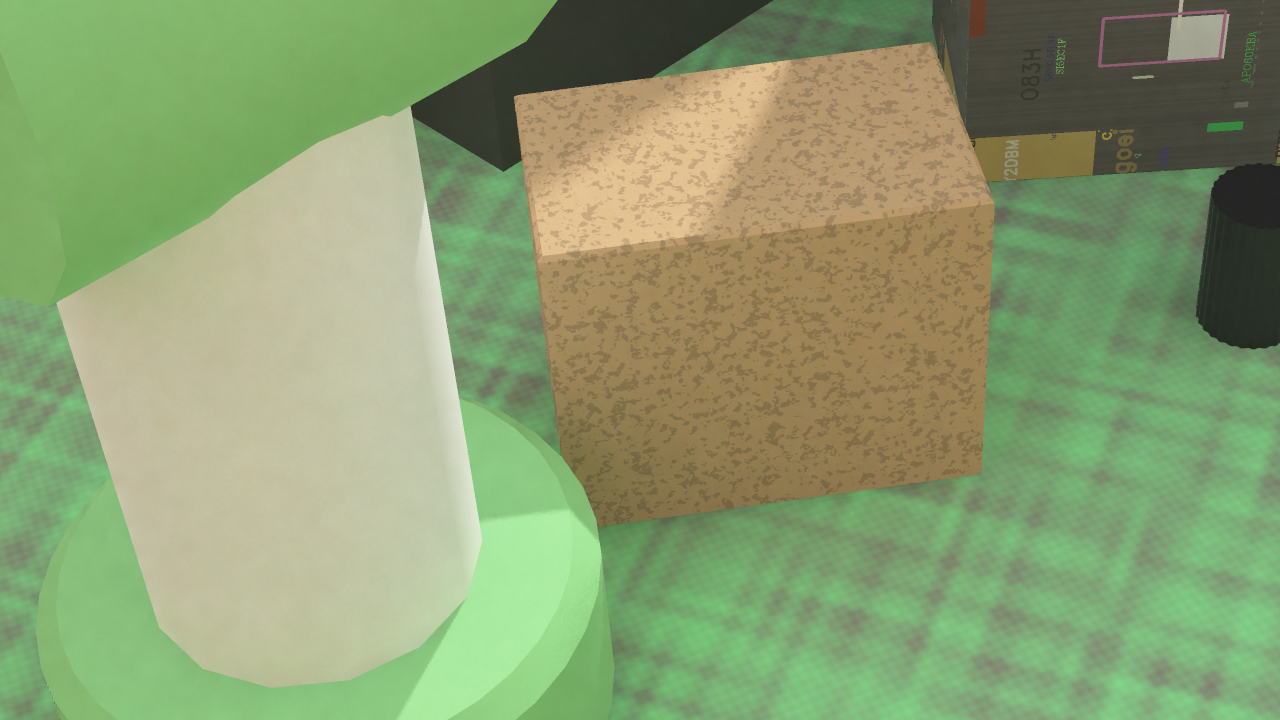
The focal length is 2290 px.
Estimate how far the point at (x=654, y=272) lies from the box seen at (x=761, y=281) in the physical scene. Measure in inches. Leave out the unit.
0.7
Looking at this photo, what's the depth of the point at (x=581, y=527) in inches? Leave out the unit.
13.9
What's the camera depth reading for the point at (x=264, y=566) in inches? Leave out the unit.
12.4
